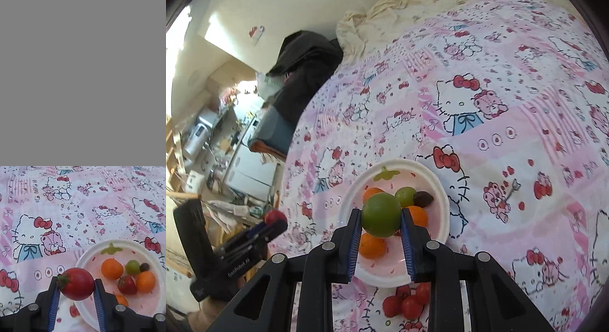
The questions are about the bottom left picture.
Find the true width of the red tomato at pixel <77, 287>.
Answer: ~2.9 cm.
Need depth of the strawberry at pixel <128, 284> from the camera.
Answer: ~22.9 cm.
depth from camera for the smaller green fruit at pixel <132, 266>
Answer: ~25.5 cm.
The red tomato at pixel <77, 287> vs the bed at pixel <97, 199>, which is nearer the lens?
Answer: The red tomato.
